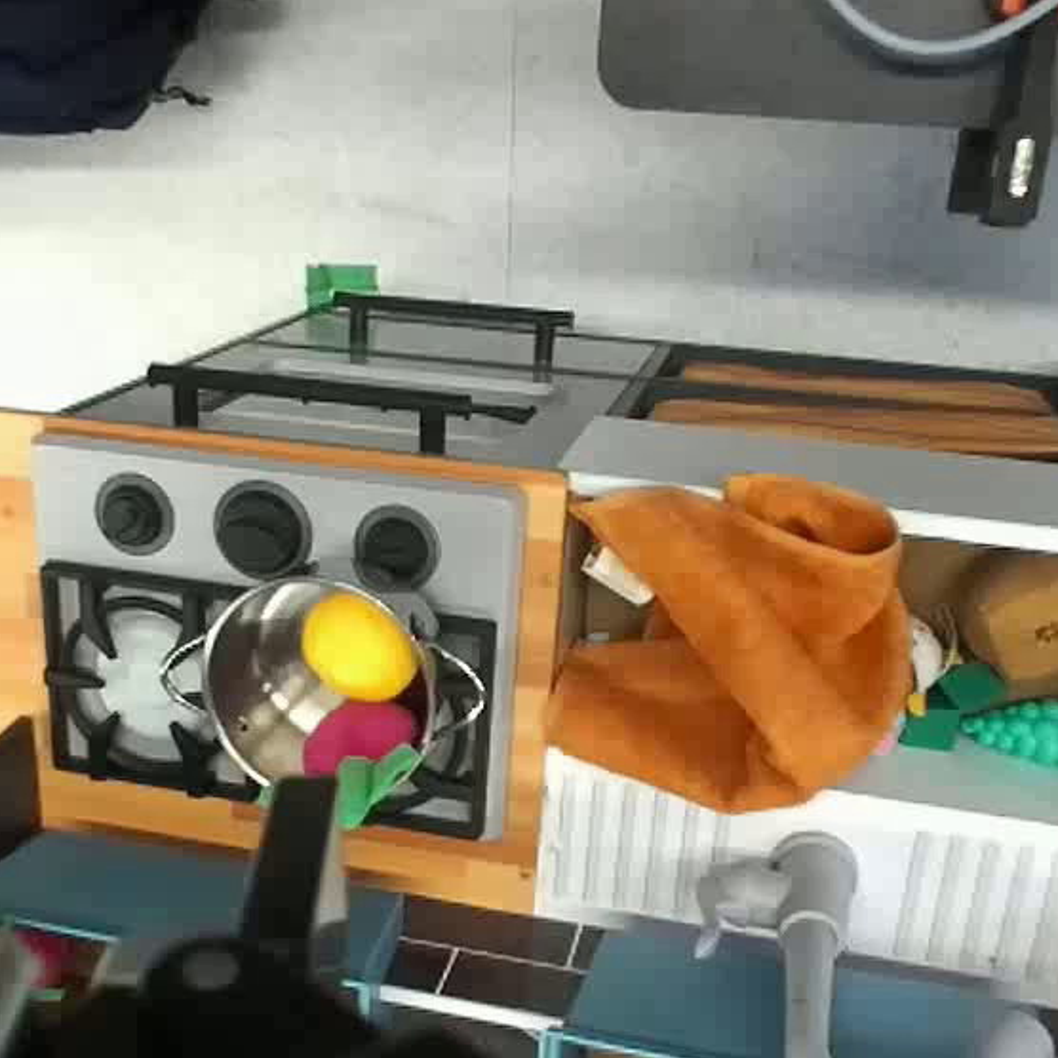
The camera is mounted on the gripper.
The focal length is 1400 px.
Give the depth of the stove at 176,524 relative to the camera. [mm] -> About 801 millimetres
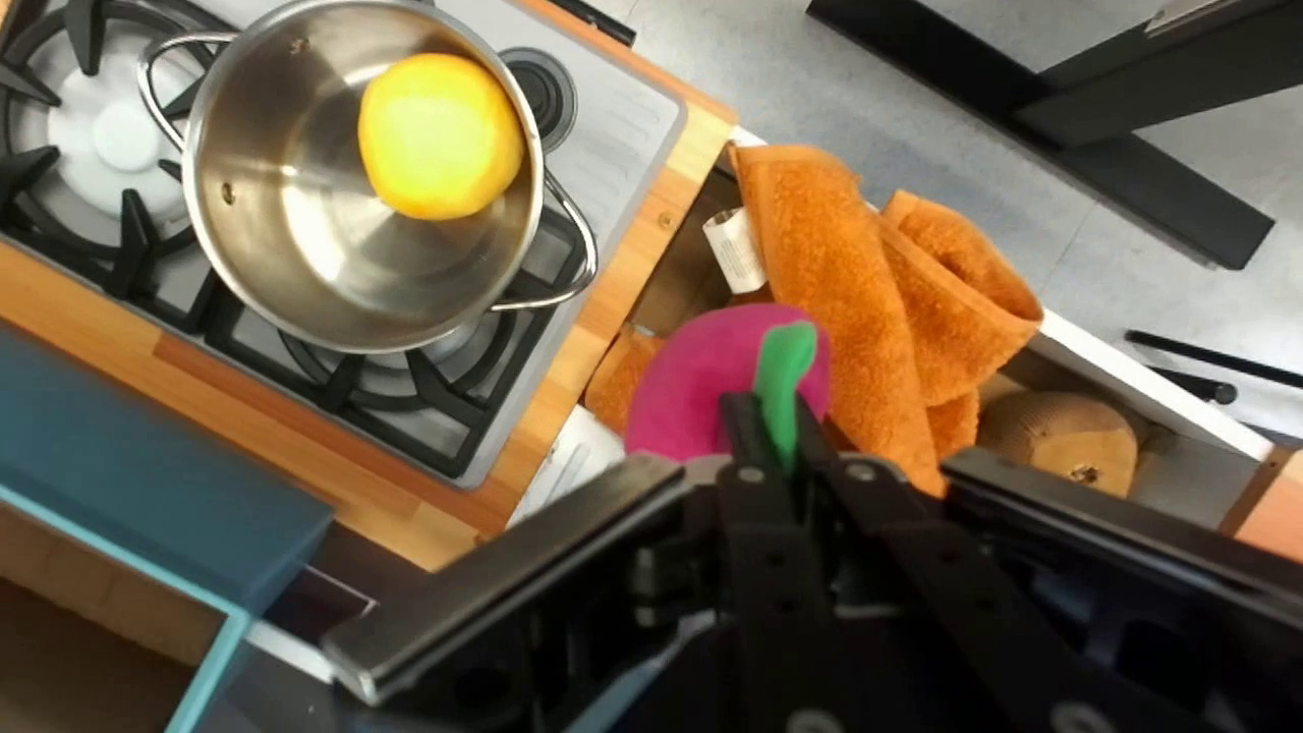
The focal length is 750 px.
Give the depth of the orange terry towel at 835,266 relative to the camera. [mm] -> About 334 millimetres
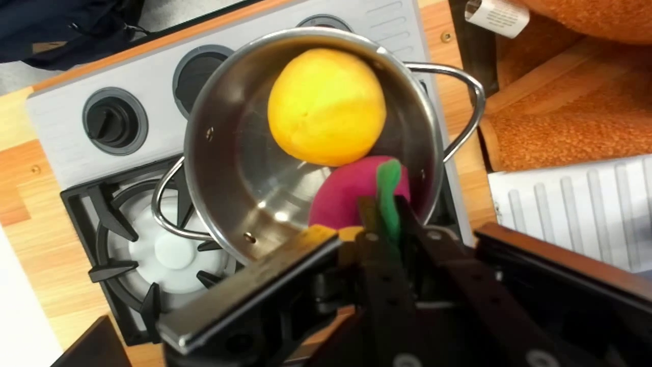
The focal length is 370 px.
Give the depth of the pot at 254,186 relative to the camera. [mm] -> About 234 millimetres
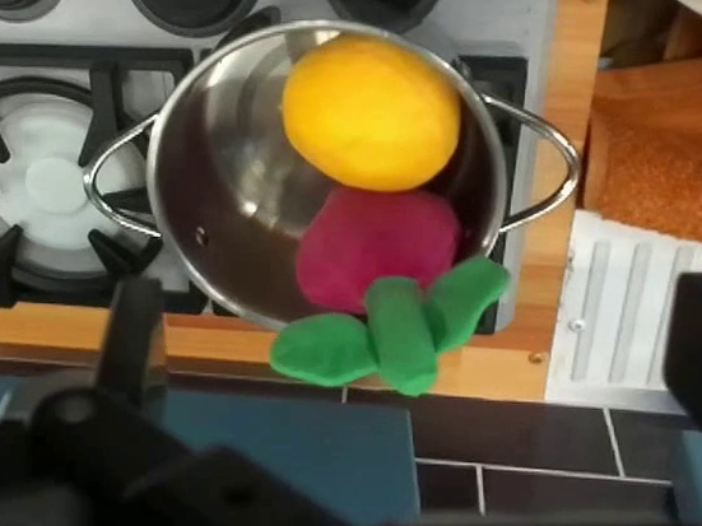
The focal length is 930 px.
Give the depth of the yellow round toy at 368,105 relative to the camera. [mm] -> About 310 millimetres
